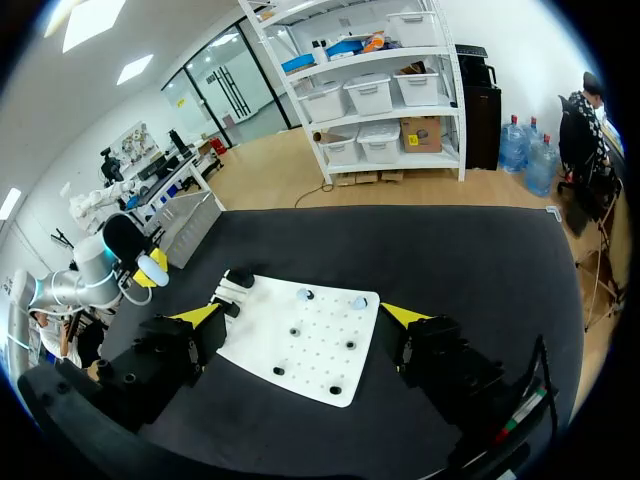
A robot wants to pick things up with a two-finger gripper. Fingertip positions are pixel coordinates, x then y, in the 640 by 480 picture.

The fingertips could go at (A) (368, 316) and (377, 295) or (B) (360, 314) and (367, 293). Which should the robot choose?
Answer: B

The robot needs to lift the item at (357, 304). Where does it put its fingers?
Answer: [[356, 293], [365, 312]]

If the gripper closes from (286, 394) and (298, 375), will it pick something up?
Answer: No

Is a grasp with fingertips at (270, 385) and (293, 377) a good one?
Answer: No

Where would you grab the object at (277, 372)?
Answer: [[274, 381], [285, 361]]

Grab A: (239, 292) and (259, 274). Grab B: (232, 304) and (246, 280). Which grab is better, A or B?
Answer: A

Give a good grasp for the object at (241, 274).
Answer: [[236, 295], [251, 268]]

